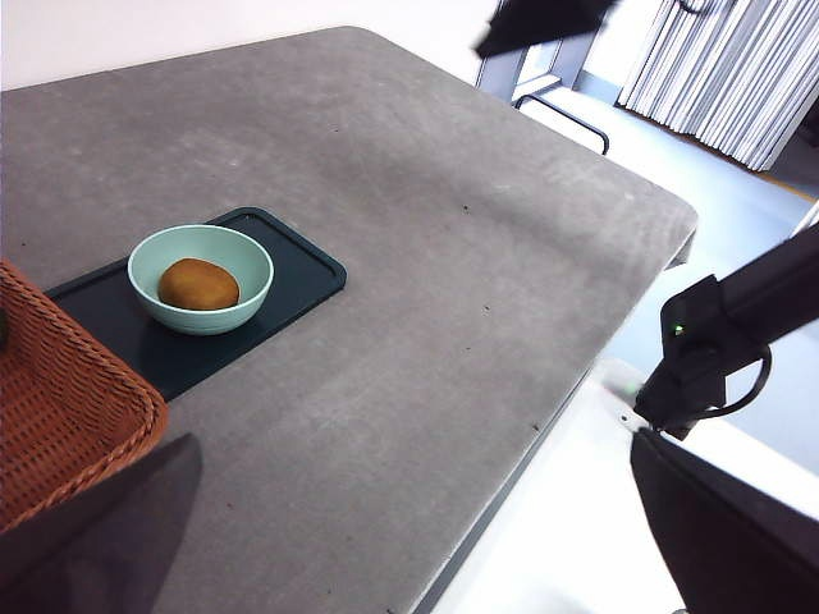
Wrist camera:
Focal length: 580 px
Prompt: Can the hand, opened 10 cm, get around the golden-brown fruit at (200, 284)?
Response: Yes

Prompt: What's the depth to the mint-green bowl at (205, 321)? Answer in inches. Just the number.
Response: 19.5

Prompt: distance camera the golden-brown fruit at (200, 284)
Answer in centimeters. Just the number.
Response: 51.8

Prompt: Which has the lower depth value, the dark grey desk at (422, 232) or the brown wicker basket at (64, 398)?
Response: brown wicker basket

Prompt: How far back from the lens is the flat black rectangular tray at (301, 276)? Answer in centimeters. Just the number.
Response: 62.5

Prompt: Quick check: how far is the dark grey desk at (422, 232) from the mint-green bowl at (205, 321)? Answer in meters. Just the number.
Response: 0.326

